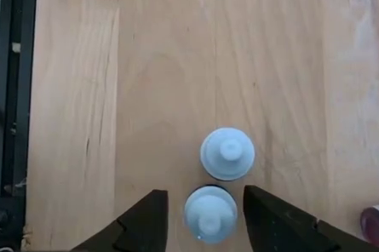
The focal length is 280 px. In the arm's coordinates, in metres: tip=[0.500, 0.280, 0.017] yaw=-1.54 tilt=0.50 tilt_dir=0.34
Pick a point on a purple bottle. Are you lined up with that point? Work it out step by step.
Purple bottle: pixel (210, 214)
Going straight down, the gripper lands at: (206, 194)
Gap right in the picture: about 0.004 m
Gap up in the picture: about -0.004 m
Picture right, in the arm's axes = (cos(yaw), sin(yaw)) = (cos(-1.54), sin(-1.54)) = (0.031, -1.000)
Picture up, in the arm's axes = (-sin(yaw), cos(yaw)) = (1.000, 0.031)
Move = gap right * picture right + gap up * picture up = 0.004 * (0.031, -1.000) + (-0.004) * (1.000, 0.031) = (-0.004, -0.004) m
Goal = tip + move = (0.500, 0.280) + (-0.004, -0.004) = (0.496, 0.276) m
Distance to move = sqrt((-0.004)^2 + (-0.004)^2) = 0.006 m
Lined up (within 0.02 m)? 0.006 < 0.02, so yes
